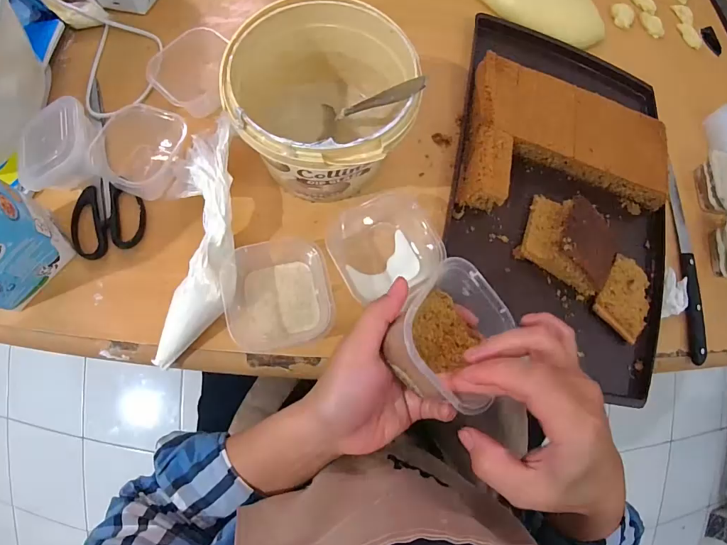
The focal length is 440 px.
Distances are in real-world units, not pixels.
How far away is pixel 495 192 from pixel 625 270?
0.159 m

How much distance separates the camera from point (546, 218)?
1.207 feet

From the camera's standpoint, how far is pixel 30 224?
0.873ft

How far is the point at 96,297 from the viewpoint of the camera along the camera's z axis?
33.7 cm

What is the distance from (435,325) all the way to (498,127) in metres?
0.192

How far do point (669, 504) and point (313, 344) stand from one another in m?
1.462

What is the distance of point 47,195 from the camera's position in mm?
343

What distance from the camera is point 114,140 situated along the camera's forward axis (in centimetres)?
34.9

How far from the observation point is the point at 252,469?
0.929ft

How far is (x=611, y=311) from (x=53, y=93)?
61.4cm

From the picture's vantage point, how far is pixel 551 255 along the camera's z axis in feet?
1.128

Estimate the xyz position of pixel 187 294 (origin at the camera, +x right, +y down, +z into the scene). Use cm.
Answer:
(-13.0, 1.6, 30.5)

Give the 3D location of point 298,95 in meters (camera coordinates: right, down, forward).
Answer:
(-0.053, -0.152, 0.351)

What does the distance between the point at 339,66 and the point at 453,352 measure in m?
0.246

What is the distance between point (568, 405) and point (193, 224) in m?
0.321

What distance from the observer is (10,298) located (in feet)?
0.969

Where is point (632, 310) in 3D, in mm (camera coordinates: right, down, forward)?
(258, 35, 357)

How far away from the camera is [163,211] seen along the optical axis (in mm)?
356
